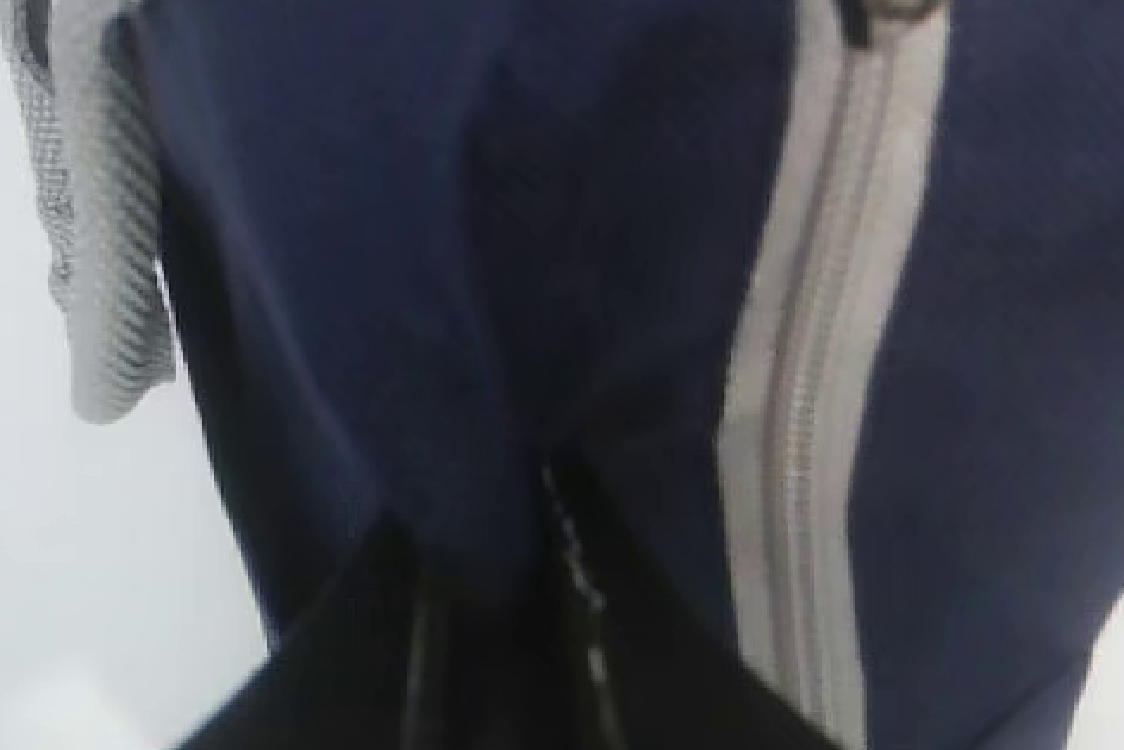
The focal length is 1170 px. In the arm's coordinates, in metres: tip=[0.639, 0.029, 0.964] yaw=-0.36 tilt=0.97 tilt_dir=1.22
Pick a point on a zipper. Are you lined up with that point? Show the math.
Zipper: pixel (832, 317)
Spot straight below the gripper: (496, 541)
Offset right in the picture ≈ 0.029 m
Offset up in the picture ≈ 0.010 m
Picture right, in the arm's axes = (cos(yaw), sin(yaw)) = (cos(-0.36), sin(-0.36)) = (0.936, -0.352)
Picture up, in the arm's axes = (-sin(yaw), cos(yaw)) = (0.352, 0.936)
Move = offset right × picture right + offset up × picture up = 0.029 × (0.936, -0.352) + 0.010 × (0.352, 0.936) = (0.031, -0.001) m
New position = tip + move = (0.639, 0.029) + (0.031, -0.001) = (0.670, 0.028) m
Distance to move = √(0.031² + (-0.001)²) = 0.031 m
Lined up (within 0.02 m)? 0.031 ≥ 0.02, so no
